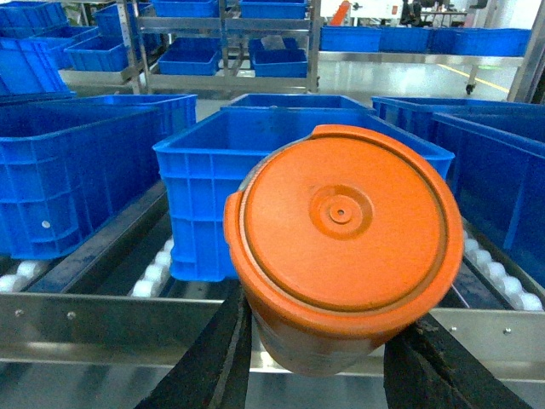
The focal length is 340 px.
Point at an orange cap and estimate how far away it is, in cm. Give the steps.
Position in the image: (343, 229)
Edges: (288, 146), (400, 329)
Size in pixels = √((400 − 288)² + (329 − 146)²) = 215 px
Physical size ≈ 4.1 cm
Distance = focal length × physical size ÷ size in pixels = 340 × 4.1 ÷ 215 = 6.5 cm
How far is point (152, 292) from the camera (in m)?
0.409
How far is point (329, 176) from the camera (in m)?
0.068
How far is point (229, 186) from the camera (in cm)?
36.4
